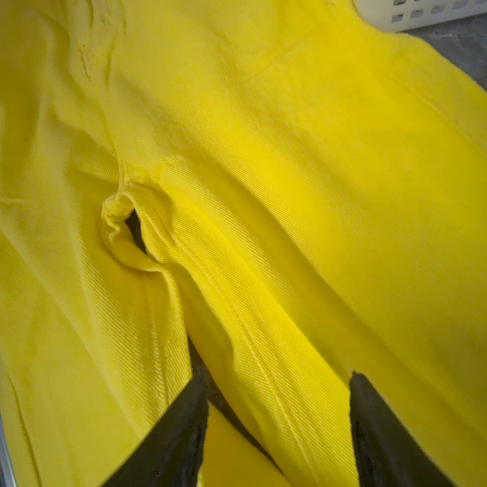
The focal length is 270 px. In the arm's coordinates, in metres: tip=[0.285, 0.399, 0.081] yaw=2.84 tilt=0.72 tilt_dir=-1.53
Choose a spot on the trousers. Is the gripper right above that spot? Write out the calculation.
Trousers: at (347, 169)
Where the gripper would land: (308, 357)
Offset right in the picture ≈ 0.027 m
Offset up in the picture ≈ 0.102 m
Picture right, in the arm's axes = (cos(yaw), sin(yaw)) = (cos(2.84), sin(2.84)) = (-0.955, 0.297)
Picture up, in the arm's axes = (-sin(yaw), cos(yaw)) = (-0.297, -0.955)
Move = offset right × picture right + offset up × picture up = 0.027 × (-0.955, 0.297) + 0.102 × (-0.297, -0.955) = (-0.056, -0.089) m
New position = tip + move = (0.285, 0.399) + (-0.056, -0.089) = (0.229, 0.310) m
Distance to move = √((-0.056)² + (-0.089)²) = 0.105 m
Lined up (within 0.02 m)? 0.105 ≥ 0.02, so no
